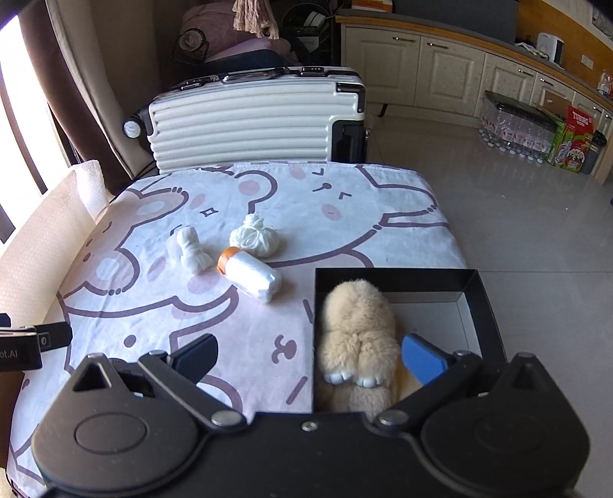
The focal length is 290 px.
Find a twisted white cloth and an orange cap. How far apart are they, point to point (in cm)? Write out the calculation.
Twisted white cloth: pixel (256, 239), depth ≈ 38.1 cm
Orange cap: pixel (230, 251), depth ≈ 36.3 cm
Difference across the image ≈ 3.5 cm
Depth difference = 38.1 - 36.3 = 1.8 cm
Total distance = sqrt(difference across the image^2 + depth difference^2) = sqrt(3.5^2 + 1.8^2) = 3.9 cm
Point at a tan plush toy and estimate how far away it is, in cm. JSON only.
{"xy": [358, 351], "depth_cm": 23.9}
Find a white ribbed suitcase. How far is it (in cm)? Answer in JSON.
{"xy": [282, 113], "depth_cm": 50.2}
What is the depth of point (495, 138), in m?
1.043
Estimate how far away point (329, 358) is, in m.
0.239
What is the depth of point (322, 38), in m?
0.928
